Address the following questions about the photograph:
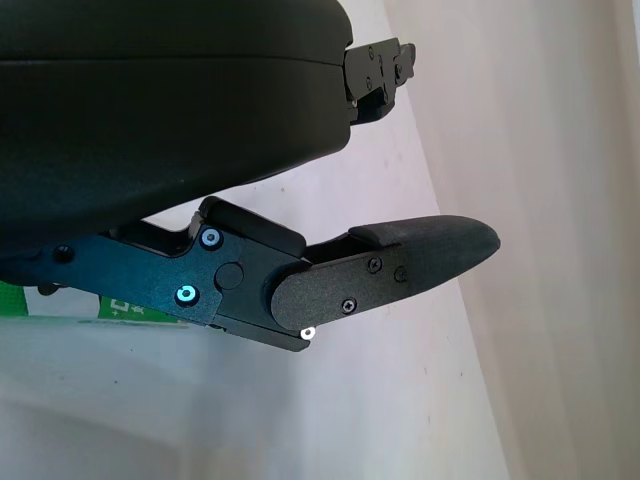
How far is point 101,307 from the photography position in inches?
5.60

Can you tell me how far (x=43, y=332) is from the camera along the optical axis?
0.15 m
